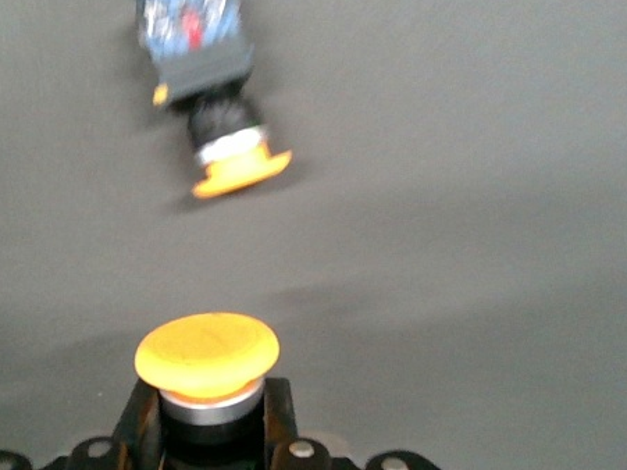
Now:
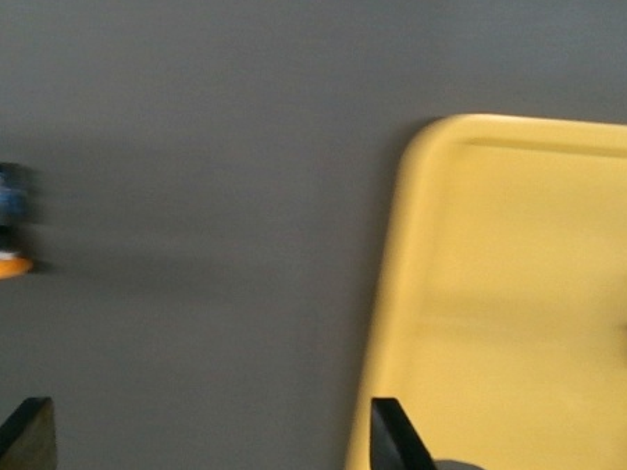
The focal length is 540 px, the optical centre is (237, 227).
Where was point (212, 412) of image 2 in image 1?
out of view
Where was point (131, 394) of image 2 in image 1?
[489, 358]
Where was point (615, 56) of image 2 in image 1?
out of view
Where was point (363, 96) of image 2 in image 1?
out of view
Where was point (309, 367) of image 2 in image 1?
out of view
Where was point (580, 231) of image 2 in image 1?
out of view
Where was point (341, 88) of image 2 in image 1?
out of view
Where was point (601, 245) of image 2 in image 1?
out of view
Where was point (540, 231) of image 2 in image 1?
out of view
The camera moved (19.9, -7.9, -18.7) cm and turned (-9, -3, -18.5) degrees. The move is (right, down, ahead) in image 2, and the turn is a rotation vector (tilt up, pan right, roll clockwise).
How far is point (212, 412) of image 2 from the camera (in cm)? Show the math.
Same point in image 1: out of view, so can't triangulate
Depth ≈ 44.1 cm
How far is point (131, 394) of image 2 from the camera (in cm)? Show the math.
Same point in image 1: (489, 358)
Lens distortion: small
Corrected for the turn = (489, 358) rotated by (9, 3, 18.5) degrees = (473, 350)
Shift in x = 473 - 131 = 342 px
Pixels from centre = 473 - 237 = 236 px
Depth = (focal length * move right - pixels from centre * move ahead) / shift = (540 * 19.9 - 236 * (-18.7)) / 342 = (10746 - (-4413.2)) / 342 = 15159.2 / 342 = 44.3 cm
